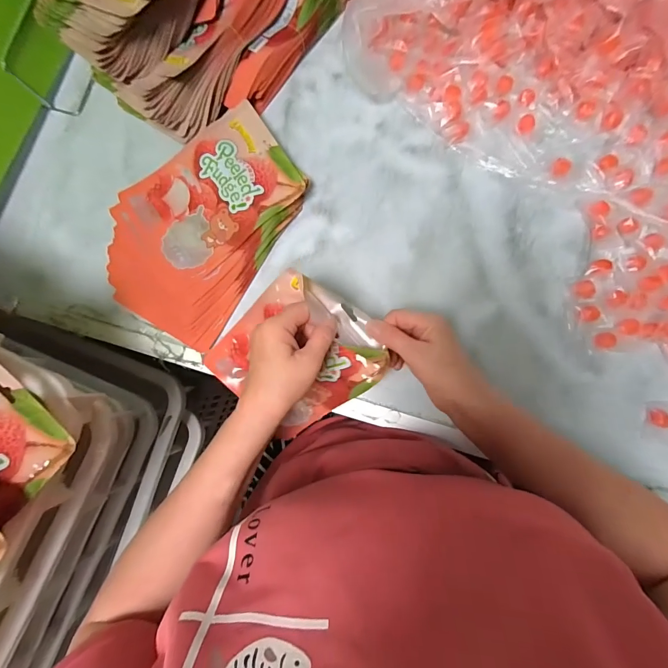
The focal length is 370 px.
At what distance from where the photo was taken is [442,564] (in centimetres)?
23.2

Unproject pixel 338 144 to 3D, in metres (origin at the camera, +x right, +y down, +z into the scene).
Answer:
(0.006, -0.260, 0.499)

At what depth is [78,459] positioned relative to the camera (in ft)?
1.271

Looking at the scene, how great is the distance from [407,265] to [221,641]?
16.04 inches

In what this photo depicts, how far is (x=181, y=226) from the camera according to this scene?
0.491 meters

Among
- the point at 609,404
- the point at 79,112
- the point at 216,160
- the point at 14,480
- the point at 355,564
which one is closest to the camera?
the point at 355,564

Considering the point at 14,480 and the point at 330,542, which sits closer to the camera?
the point at 330,542

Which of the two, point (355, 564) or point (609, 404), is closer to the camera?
point (355, 564)

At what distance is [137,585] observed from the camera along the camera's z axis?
308mm

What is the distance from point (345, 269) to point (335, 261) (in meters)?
0.017

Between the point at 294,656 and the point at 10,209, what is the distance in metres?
0.664

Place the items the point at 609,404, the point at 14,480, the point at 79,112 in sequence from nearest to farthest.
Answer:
the point at 14,480
the point at 609,404
the point at 79,112

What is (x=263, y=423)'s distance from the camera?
32.6 centimetres

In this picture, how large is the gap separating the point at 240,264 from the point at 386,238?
195mm

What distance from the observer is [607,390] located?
439mm

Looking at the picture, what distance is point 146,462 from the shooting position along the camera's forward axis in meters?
0.538

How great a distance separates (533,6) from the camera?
1.409 ft

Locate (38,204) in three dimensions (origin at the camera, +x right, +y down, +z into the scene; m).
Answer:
(-0.424, -0.187, 0.525)

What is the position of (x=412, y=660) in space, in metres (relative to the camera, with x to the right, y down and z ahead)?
(0.041, 0.169, 0.189)

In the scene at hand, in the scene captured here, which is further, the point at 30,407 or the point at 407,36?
the point at 407,36

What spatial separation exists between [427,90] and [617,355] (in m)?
0.414

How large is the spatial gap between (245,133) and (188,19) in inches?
5.67

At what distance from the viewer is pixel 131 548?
12.87 inches
